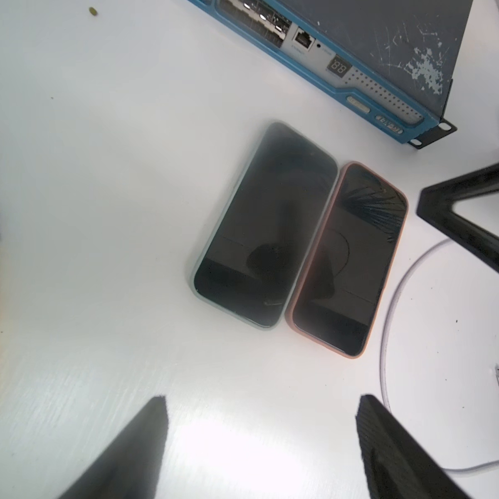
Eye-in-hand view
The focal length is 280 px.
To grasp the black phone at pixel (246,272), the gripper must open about 70 mm.
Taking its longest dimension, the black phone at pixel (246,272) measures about 147 mm.
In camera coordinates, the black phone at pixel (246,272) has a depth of 206 mm.
